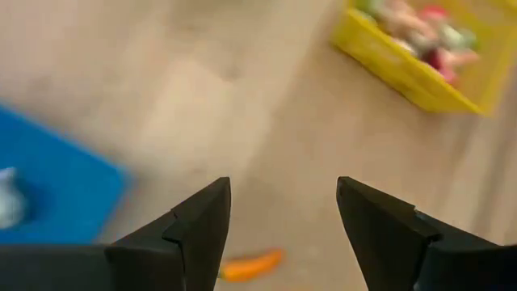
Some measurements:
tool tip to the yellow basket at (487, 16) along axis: 18.0 centimeters.
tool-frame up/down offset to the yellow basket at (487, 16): 8.9 centimeters up.
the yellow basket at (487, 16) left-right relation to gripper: Right.
